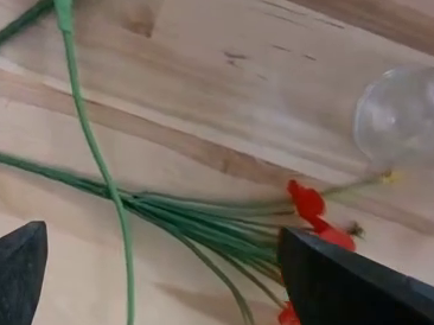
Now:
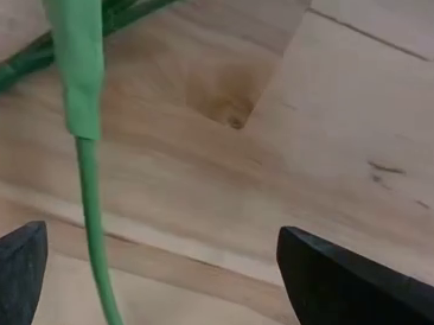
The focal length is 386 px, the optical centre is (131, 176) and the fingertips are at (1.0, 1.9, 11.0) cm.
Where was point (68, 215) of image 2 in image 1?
[65, 89]
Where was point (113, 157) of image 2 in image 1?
[87, 56]
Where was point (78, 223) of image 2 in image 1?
[70, 93]
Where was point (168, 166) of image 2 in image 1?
[115, 59]
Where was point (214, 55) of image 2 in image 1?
[130, 0]
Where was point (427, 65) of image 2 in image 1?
out of view
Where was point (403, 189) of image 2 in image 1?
[248, 68]
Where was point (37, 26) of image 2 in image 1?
out of view
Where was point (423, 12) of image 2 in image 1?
out of view
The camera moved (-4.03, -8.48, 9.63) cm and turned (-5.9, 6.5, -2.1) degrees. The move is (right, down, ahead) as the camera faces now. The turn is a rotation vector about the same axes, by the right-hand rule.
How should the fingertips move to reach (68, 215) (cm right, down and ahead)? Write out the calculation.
Match in image 1: (65, 89)
Lens distortion: small
Corrected for the turn = (65, 89) rotated by (5.9, -6.5, 2.1) degrees = (20, 40)
Shift in y = 40 − 215 = -175 px
Pixels from centre = 40 − 176 = -136 px
Depth = (focal length × move down − pixels from centre × move ahead) / shift = (386 × (-8.48) − (-136) × 9.63) / (-175) = (-3273.28 − (-1309.68)) / (-175) = -1963.6 / (-175) = 11.2 cm
Right of the camera = (x − centre x) × depth / focal length = (68 − 131) × 11.2 / 386 = -1.8 cm
Down from the camera = (y − centre y) × depth / focal length = (215 − 176) × 11.2 / 386 = 1.1 cm
Offset = (right, down, depth) − fingertips = (-1.8, 1.1, 11.2) − (1.0, 1.9, 11.0) = (-2.8, -0.8, 0.2) cm
Between the fingers? maybe
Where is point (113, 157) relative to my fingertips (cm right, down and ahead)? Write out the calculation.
Match in image 1: (87, 56)
Lens distortion: small
Corrected for the turn = (87, 56) rotated by (5.9, -6.5, 2.1) degrees = (45, 5)
Shift in y = 5 − 157 = -152 px
Pixels from centre = 5 − 176 = -171 px
Depth = (focal length × move down − pixels from centre × move ahead) / shift = (386 × (-8.48) − (-171) × 9.63) / (-152) = (-3273.28 − (-1646.73)) / (-152) = -1626.55 / (-152) = 10.7 cm
Right of the camera = (x − centre x) × depth / focal length = (113 − 131) × 10.7 / 386 = -0.5 cm
Down from the camera = (y − centre y) × depth / focal length = (157 − 176) × 10.7 / 386 = -0.5 cm
Offset = (right, down, depth) − fingertips = (-0.5, -0.5, 10.7) − (1.0, 1.9, 11.0) = (-1.5, -2.4, -0.3) cm
Between the fingers? no
